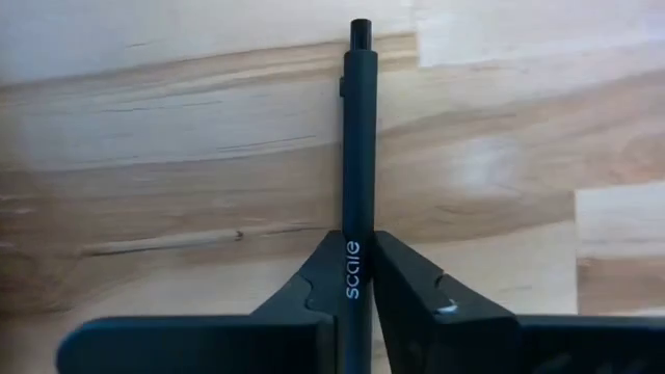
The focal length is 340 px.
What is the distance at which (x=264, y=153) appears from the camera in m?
0.105

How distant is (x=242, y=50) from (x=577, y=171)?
112mm

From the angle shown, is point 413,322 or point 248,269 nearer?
point 413,322

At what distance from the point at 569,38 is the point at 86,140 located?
0.152 metres

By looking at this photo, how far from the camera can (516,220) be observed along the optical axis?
0.109 metres

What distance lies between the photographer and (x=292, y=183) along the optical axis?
106mm

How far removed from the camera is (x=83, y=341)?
3.5 centimetres

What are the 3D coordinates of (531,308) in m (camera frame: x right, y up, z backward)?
(0.066, -0.040, -0.112)

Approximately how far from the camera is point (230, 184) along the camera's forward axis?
0.106 meters

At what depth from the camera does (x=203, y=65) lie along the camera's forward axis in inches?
3.99

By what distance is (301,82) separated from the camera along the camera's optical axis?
10.2cm

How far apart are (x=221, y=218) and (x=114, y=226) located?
0.035 metres

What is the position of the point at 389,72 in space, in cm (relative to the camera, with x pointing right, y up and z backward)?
(1.7, 3.6, -10.2)

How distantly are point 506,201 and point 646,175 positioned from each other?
1.81 inches

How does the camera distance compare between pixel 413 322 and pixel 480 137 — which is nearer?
pixel 413 322

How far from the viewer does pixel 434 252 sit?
11.0cm

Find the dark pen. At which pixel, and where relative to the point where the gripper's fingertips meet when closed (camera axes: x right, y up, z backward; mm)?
[357,156], offset (-3, 29, 10)
